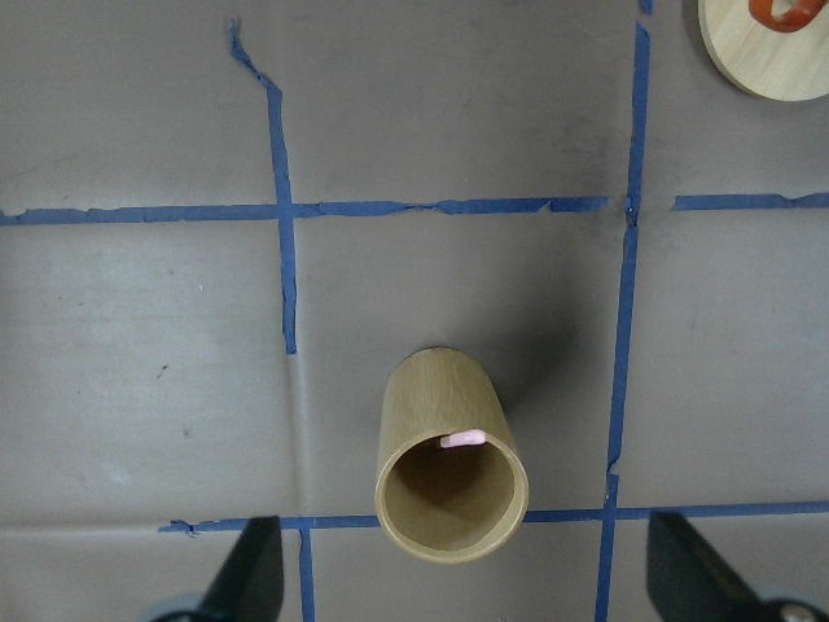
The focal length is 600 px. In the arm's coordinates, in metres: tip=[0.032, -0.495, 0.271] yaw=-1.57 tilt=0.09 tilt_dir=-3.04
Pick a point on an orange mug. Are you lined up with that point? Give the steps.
Orange mug: pixel (786, 22)
Going straight down, the gripper lands at: (431, 323)
Error right in the picture ≈ 0.168 m
Error up in the picture ≈ 0.167 m
Picture right, in the arm's axes = (cos(yaw), sin(yaw)) = (cos(-1.57), sin(-1.57)) = (0.001, -1.000)
Picture up, in the arm's axes = (-sin(yaw), cos(yaw)) = (1.000, 0.001)
Move = error right × picture right + error up × picture up = 0.168 × (0.001, -1.000) + 0.167 × (1.000, 0.001) = (0.167, -0.168) m
New position = tip + move = (0.032, -0.495) + (0.167, -0.168) = (0.199, -0.663) m
Distance to move = √(0.167² + (-0.168)²) = 0.237 m
Lined up (within 0.02 m)? 0.237 ≥ 0.02, so no
